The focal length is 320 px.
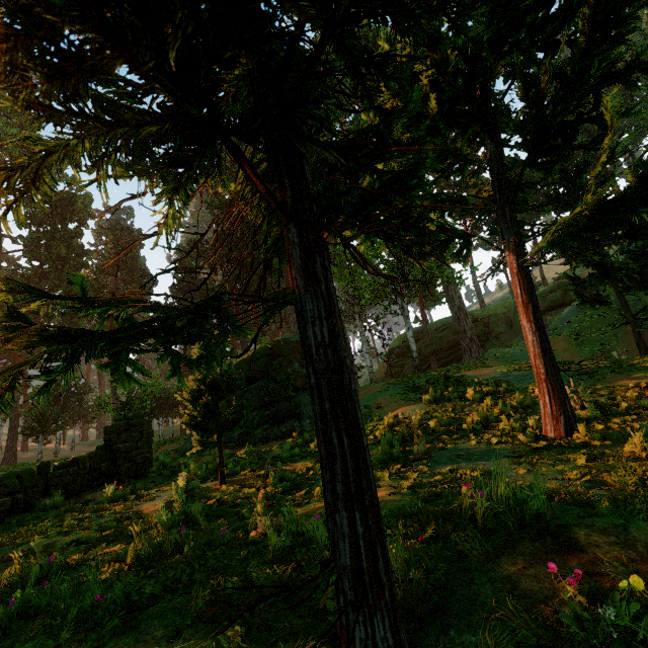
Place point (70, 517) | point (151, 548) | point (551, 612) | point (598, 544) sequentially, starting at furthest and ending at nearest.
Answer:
point (70, 517), point (151, 548), point (598, 544), point (551, 612)

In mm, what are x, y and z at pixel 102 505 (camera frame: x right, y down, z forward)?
(-5028, 4130, 7363)

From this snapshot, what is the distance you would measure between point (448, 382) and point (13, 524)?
1498cm

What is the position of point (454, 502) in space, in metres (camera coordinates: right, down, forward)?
(1.34, 1.84, 3.33)

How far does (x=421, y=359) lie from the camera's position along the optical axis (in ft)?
138

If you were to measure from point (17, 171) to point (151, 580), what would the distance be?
3.12 meters

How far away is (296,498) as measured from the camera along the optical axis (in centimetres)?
547

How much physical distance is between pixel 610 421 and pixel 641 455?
3784 mm

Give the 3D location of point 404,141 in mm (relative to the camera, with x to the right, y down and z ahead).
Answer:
(1828, -4151, 7359)

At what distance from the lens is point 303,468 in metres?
8.23

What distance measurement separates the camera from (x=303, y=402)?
49.8 feet

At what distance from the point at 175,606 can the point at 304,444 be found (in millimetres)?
9479

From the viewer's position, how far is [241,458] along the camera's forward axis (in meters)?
11.4

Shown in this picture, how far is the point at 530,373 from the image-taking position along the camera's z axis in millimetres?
13742

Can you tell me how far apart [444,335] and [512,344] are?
752cm

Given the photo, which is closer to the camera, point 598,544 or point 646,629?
point 646,629

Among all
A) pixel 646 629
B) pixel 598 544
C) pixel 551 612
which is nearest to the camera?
pixel 646 629

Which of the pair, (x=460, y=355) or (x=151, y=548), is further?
(x=460, y=355)

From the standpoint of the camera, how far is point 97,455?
33.2 feet

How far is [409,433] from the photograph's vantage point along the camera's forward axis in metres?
8.33

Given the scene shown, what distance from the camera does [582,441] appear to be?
236 inches

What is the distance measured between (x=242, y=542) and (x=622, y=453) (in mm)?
5794

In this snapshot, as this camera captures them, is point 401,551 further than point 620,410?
No
